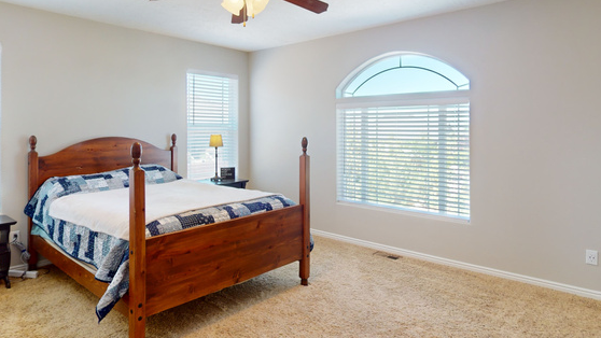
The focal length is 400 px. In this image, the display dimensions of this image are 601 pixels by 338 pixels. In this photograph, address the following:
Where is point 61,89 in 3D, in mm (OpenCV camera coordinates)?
(-2407, -793, 3835)

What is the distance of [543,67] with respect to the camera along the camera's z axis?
3600mm

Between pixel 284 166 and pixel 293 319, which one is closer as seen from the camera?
pixel 293 319

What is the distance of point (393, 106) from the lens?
4.50 m

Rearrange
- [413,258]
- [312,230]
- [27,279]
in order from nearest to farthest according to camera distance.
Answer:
[27,279] < [413,258] < [312,230]

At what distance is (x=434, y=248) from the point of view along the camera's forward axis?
14.0 feet

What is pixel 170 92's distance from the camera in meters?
4.85

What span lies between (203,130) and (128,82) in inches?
47.4

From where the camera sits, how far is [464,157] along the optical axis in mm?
4065

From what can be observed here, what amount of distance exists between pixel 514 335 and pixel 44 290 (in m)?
3.58

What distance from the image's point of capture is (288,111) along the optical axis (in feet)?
17.7

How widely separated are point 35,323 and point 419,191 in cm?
365

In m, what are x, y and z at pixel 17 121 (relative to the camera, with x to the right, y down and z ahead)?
(-2.66, -0.45, 3.55)

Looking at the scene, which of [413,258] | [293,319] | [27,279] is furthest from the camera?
[413,258]

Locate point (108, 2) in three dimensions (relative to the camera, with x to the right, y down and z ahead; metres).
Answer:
(-1.75, -1.51, 3.50)

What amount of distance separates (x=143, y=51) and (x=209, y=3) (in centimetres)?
138

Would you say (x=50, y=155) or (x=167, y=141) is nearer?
(x=50, y=155)

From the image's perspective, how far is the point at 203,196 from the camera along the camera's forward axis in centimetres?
341

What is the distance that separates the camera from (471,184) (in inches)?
158

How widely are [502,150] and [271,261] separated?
232cm

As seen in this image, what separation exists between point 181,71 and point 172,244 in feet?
10.1

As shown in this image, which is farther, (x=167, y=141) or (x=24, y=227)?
(x=167, y=141)

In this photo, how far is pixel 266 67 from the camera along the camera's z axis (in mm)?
5603
